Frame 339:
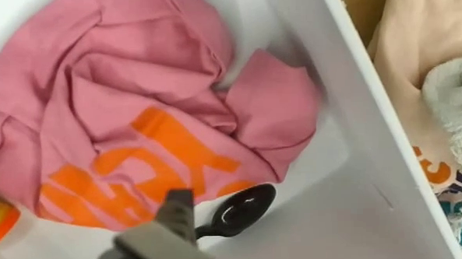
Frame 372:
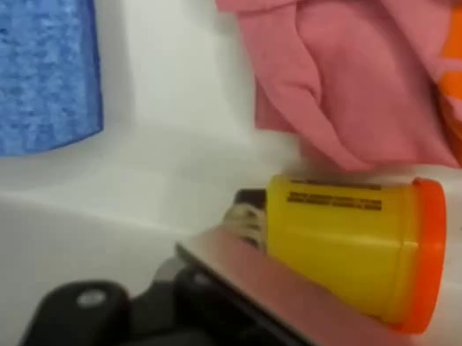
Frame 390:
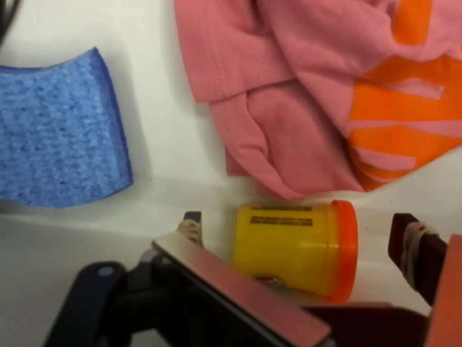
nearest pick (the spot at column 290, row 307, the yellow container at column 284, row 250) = spot at column 290, row 307
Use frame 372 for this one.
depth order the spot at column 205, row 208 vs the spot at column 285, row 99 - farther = spot at column 205, row 208
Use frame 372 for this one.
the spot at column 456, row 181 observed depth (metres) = 0.231
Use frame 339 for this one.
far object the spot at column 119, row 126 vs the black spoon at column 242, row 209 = black spoon at column 242, row 209
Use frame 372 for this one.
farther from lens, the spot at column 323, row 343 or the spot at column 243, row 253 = spot at column 243, row 253
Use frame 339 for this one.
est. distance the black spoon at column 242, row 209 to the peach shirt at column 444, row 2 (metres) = 0.208
